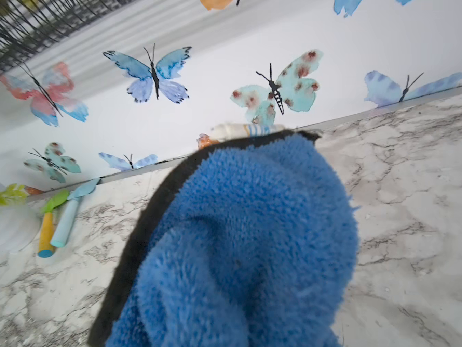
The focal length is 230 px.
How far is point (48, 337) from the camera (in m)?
0.37
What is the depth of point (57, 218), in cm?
52.4
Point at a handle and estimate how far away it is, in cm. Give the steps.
Location: (59, 238)
Edges: (56, 246), (76, 197)
Span in pixels = √((76 − 56)² + (246 − 197)²) = 53 px
Actual span ≈ 11.3 cm
Distance from the camera = focal length × actual span / span in pixels = 230 × 11.3 / 53 = 49.0 cm
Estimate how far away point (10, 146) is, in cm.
52.8
